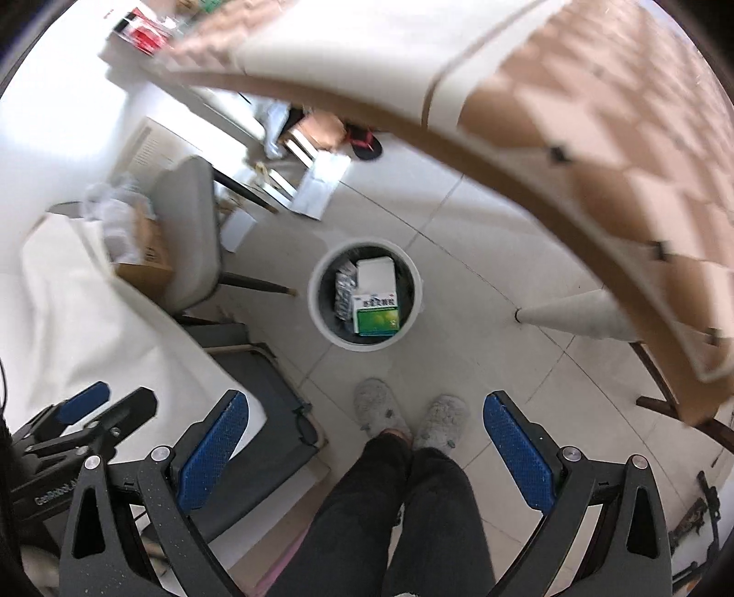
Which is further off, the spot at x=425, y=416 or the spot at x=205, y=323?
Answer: The farther one is the spot at x=205, y=323.
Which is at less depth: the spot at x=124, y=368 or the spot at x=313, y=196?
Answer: Pretty sure it's the spot at x=124, y=368.
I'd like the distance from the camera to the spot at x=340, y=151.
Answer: That's 914 millimetres.
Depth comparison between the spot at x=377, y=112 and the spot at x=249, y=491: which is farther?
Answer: Looks like the spot at x=249, y=491.
